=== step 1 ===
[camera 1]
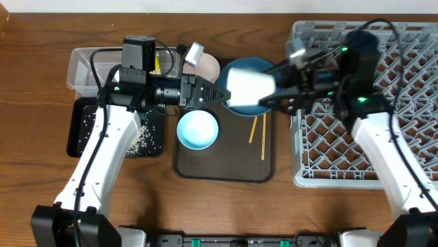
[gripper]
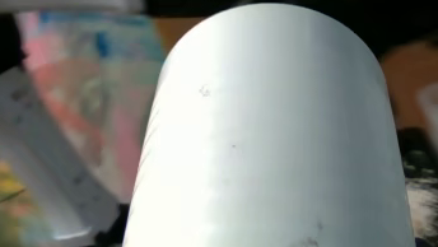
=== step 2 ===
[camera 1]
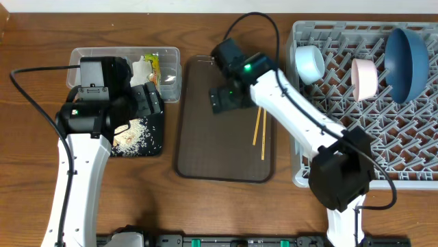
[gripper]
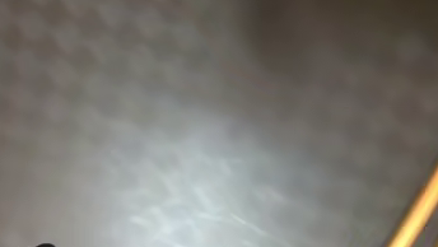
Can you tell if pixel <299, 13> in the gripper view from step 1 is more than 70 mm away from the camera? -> yes
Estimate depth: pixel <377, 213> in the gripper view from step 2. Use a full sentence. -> Along the camera's viewing axis, pixel <377, 213> in the gripper view from step 2 is 198 mm out.
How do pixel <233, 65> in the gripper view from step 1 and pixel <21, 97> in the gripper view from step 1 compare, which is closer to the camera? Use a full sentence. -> Measured from the camera, the closer of pixel <233, 65> in the gripper view from step 1 and pixel <21, 97> in the gripper view from step 1 is pixel <233, 65> in the gripper view from step 1.
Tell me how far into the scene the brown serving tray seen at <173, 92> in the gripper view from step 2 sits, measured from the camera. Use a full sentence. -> Along the camera's viewing axis, the brown serving tray seen at <173, 92> in the gripper view from step 2 is 201 mm out.
